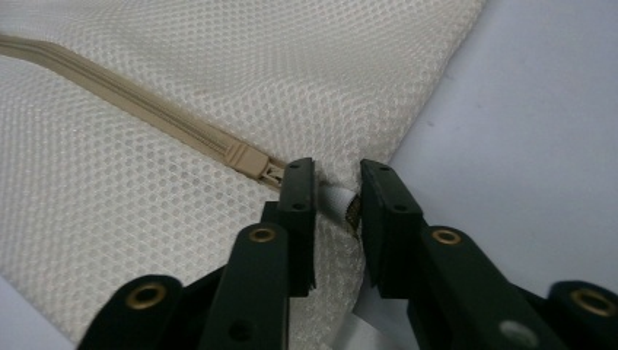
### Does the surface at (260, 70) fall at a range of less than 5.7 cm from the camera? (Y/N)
N.

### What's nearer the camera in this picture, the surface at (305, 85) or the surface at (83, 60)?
Should be the surface at (305, 85).

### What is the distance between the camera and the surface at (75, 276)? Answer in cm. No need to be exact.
The surface at (75, 276) sits about 10 cm away.

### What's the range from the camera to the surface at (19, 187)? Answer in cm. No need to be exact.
I'd say 13 cm.

